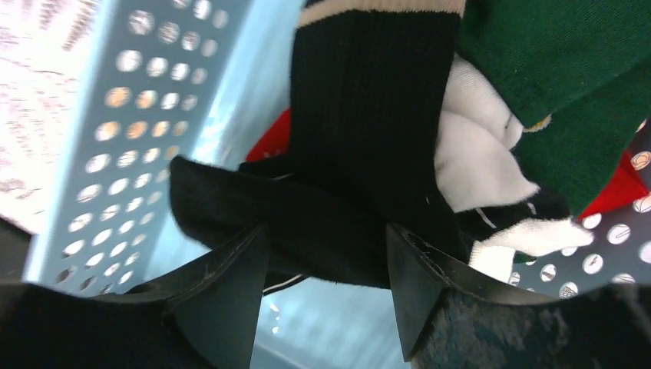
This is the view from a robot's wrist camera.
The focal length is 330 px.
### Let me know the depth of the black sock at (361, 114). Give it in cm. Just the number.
12.5

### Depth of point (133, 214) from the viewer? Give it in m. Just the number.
0.179

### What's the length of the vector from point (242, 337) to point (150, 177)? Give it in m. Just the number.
0.112

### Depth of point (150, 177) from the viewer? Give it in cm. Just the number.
17.5

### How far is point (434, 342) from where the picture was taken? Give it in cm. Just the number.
8.0

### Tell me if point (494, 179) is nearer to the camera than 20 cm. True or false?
true

